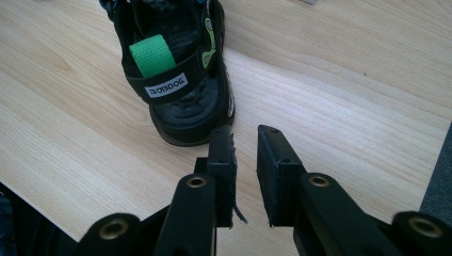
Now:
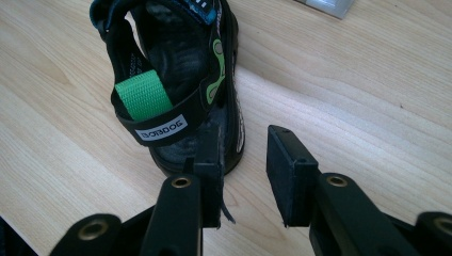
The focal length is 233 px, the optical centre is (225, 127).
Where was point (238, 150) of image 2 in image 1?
[229, 115]
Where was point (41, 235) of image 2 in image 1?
[53, 204]
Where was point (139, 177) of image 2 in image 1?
[141, 147]
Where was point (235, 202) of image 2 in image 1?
hidden
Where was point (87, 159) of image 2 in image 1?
[93, 135]
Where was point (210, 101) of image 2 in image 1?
[205, 66]
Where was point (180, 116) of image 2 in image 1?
[182, 74]
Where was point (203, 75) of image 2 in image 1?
[198, 43]
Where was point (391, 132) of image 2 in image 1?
[358, 95]
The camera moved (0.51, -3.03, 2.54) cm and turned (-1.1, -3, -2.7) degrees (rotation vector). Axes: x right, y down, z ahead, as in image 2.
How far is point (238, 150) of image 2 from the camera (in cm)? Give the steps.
Same point in image 1: (229, 115)
Lens distortion: small
Without the rotation = (229, 115) rotated by (1.1, 3, 2.7) degrees = (242, 111)
Parallax in y = 111 − 150 = -39 px
Pixels from centre = 111 − 127 = -16 px
Depth = (focal length × move down − pixels from centre × move ahead) / parallax = (233 × (-3.03) − (-16) × 2.54) / (-39) = (-705.99 − (-40.64)) / (-39) = -665.35 / (-39) = 17.1 cm
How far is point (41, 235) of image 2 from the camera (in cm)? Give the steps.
Same point in image 1: (53, 204)
Lens distortion: small
Without the rotation = (53, 204) rotated by (1.1, 3, 2.7) degrees = (69, 189)
Parallax in y = 189 − 235 = -46 px
Pixels from centre = 189 − 127 = 62 px
Depth = (focal length × move down − pixels from centre × move ahead) / parallax = (233 × (-3.03) − 62 × 2.54) / (-46) = (-705.99 − 157.48) / (-46) = -863.47 / (-46) = 18.8 cm
